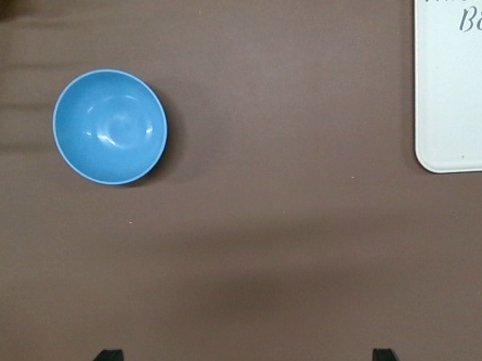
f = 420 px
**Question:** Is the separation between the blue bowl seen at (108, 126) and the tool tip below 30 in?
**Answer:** yep

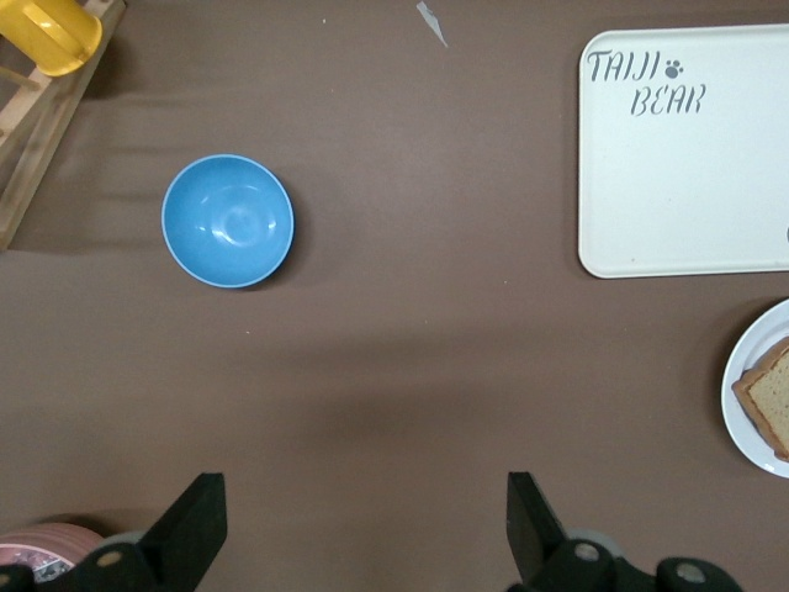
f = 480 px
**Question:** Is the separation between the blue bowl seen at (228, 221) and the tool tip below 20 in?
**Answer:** yep

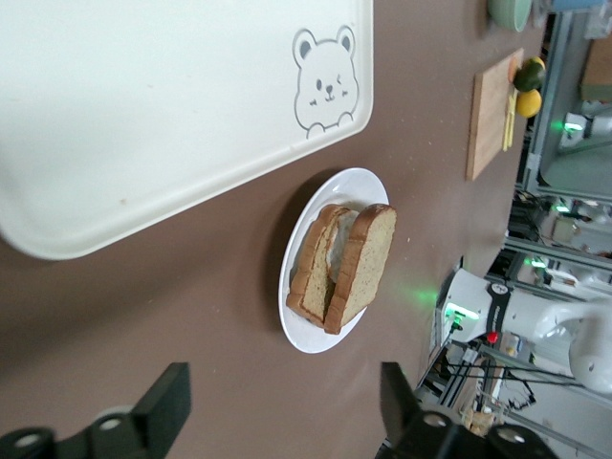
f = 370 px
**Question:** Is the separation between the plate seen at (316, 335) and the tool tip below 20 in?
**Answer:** yep

